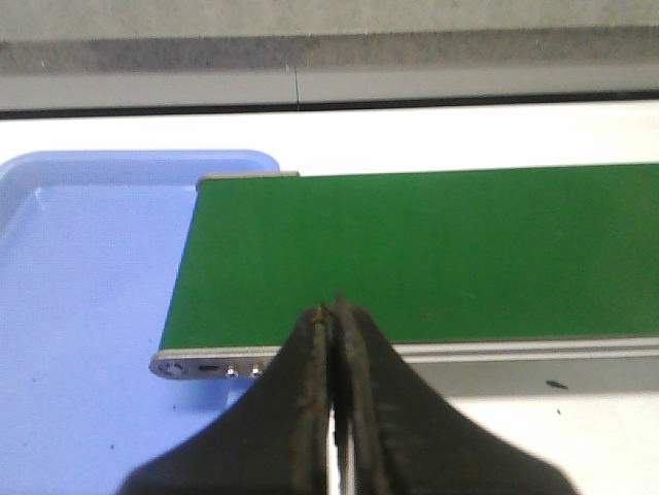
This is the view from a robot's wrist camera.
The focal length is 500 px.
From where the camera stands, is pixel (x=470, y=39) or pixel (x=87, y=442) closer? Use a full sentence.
Between pixel (x=470, y=39) and pixel (x=87, y=442), the lens is nearest to pixel (x=87, y=442).
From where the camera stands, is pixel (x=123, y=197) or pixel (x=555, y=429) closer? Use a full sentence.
Between pixel (x=123, y=197) and pixel (x=555, y=429), the lens is nearest to pixel (x=555, y=429).
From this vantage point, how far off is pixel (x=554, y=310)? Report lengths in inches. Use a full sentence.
The distance between the lens and pixel (x=554, y=310) is 11.7 inches.
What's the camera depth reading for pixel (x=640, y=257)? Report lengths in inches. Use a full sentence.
Seen from the camera, pixel (x=640, y=257) lies at a depth of 12.7 inches.
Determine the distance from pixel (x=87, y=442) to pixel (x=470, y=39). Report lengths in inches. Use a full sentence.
The estimated distance from pixel (x=470, y=39) to pixel (x=87, y=442) is 18.2 inches.
